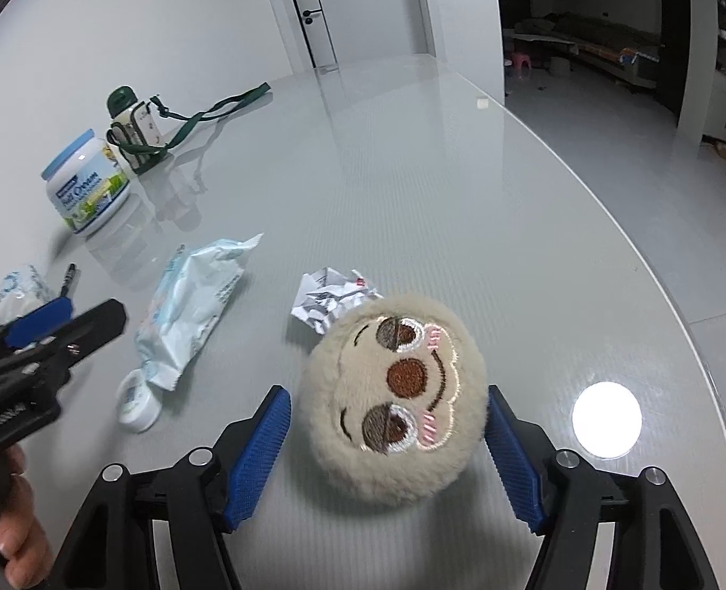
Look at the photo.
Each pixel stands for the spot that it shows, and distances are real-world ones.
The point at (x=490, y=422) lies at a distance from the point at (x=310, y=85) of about 70 cm.
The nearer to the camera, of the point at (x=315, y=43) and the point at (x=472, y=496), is the point at (x=472, y=496).
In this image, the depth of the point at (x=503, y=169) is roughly 23 cm.
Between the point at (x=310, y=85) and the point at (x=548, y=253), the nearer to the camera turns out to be the point at (x=548, y=253).
